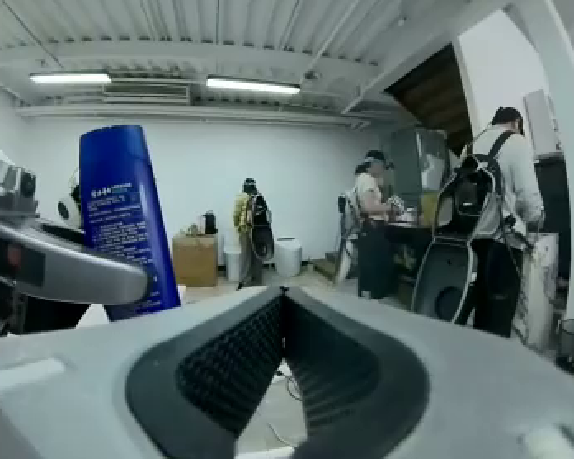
Can you see whether the spot at x=419, y=61 or the blue bottle seen at x=127, y=218 is farther from the camera?
Answer:
the spot at x=419, y=61
Camera distance of the spot at x=200, y=273?
Answer:
3.22 meters
Next, the distance between the spot at x=492, y=10 and the spot at x=200, y=273.
Answer:
4.21 meters
If I'm looking through this camera, how far away is the spot at x=88, y=119?
Answer:
3.21 meters
